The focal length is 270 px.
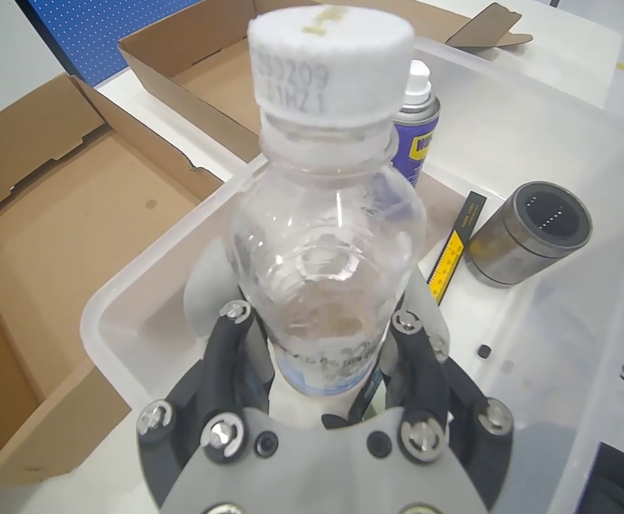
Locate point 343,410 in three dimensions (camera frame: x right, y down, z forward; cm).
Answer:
(2.1, 10.3, 17.9)

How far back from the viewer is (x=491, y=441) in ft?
0.212

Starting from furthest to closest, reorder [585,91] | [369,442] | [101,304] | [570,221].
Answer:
[585,91] > [570,221] > [101,304] > [369,442]

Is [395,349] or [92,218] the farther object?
[92,218]

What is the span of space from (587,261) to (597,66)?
426mm

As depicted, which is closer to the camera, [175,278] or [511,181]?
[175,278]

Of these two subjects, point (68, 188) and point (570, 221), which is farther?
point (68, 188)

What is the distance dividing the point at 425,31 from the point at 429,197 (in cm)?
33.0

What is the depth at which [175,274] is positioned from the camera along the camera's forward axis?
13.5 cm

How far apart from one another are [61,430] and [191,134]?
30.1 cm

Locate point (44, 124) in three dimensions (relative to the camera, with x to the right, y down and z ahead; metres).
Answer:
(-0.297, -0.147, 0.283)

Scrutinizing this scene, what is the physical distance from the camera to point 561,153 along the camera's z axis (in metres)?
0.190

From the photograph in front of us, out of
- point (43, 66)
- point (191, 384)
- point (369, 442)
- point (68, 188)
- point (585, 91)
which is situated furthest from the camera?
point (43, 66)

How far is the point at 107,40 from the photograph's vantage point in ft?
5.420

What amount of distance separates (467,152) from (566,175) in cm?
8.1

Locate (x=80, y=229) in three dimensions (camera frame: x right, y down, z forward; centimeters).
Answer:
(-22.9, -2.7, 26.3)

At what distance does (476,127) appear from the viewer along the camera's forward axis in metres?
0.221

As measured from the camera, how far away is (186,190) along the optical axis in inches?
10.86

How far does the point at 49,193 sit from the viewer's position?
0.289 metres

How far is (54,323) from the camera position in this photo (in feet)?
0.720

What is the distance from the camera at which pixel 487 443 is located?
0.210ft

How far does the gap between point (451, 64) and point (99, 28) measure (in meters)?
2.389

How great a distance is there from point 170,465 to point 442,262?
0.208 m
